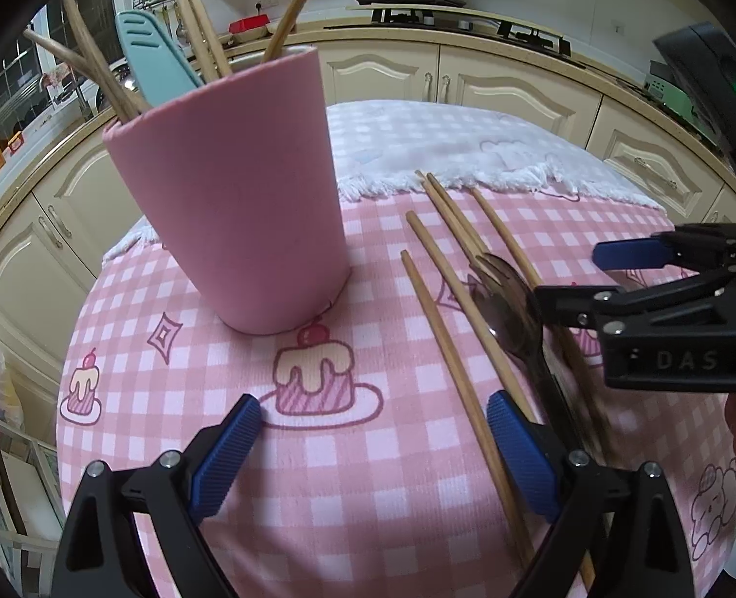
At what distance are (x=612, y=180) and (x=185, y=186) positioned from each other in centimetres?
35.4

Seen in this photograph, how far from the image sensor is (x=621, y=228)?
17.7cm

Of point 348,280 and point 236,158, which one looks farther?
point 348,280

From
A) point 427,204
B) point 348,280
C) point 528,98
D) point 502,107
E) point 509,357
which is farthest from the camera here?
point 502,107

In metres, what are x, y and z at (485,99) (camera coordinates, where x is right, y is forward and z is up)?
(0.287, 0.585, 0.504)

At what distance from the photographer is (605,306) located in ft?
0.257

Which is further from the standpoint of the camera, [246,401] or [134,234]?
[134,234]

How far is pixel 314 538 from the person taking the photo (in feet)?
0.274

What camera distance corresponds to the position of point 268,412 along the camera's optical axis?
0.376 ft

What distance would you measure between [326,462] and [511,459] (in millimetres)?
69

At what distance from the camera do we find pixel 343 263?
0.143 m

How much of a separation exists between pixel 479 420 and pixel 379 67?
2.895ft

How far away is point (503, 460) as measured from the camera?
9.7 cm

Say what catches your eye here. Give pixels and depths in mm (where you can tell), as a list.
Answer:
- light blue utensil (151, 61)
- dark spork (509, 299): 125 mm

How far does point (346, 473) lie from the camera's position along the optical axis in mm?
100

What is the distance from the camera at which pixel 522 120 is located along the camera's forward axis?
285 mm

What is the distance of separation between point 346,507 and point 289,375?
2.38 inches

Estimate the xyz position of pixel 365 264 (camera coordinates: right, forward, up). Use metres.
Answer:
(-0.001, 0.158, 0.018)
